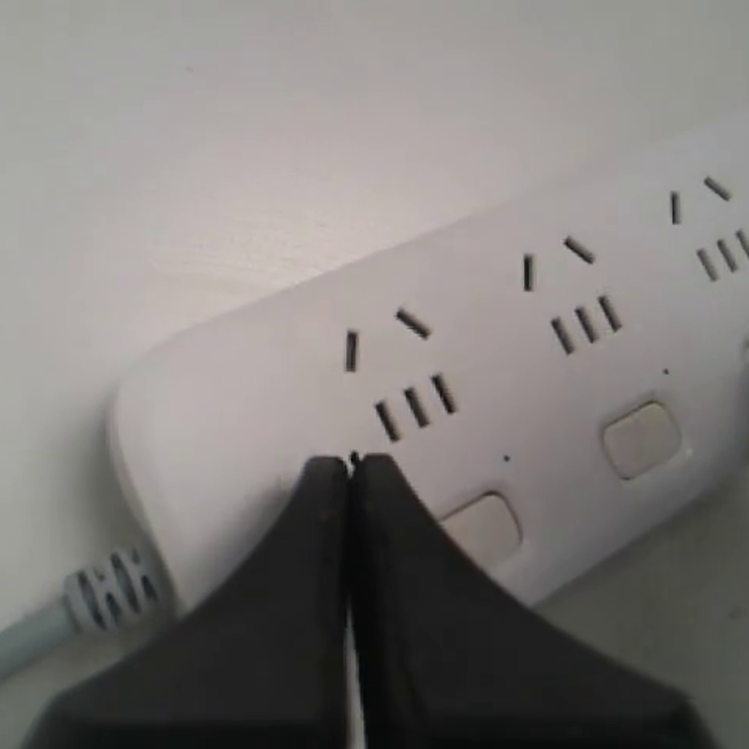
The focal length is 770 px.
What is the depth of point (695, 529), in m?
0.19
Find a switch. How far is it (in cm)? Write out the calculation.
Location: (646, 439)
Edges: (627, 414), (655, 465)
Span in the image = sqrt((655 - 627)^2 + (465 - 414)^2) = 58 px
Actual span: about 1.2 cm
Depth = focal length * actual span / span in the image = 770 * 1.2 / 58 = 15.9 cm
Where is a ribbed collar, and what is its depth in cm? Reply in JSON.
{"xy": [117, 595], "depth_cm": 13.1}
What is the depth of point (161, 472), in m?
0.13
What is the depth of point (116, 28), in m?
0.17
